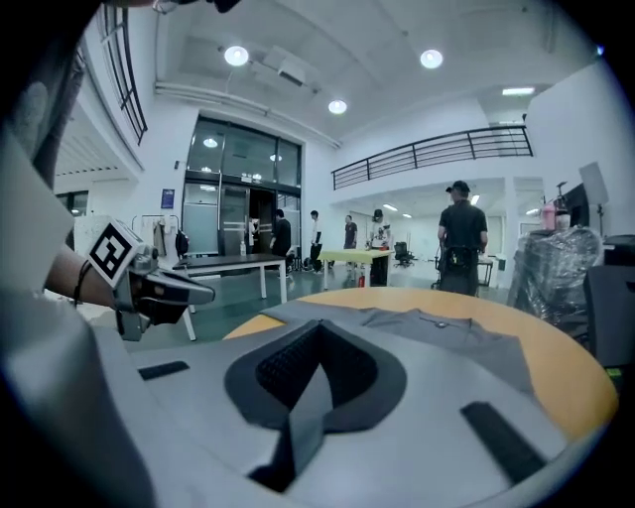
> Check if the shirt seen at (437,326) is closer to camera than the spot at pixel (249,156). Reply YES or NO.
YES
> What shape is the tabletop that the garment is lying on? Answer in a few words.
Round, with a curved edge
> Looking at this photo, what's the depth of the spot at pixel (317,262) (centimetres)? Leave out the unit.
458
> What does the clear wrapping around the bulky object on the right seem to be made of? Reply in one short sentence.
It seems to be made of thin, see-through plastic film.
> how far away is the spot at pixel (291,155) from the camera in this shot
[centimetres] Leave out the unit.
480
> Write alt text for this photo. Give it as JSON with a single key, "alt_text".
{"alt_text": "Fisheye view from a gripper over a table with a grey garment on it, in a bright, high-ceilinged room where several people stand in the background."}
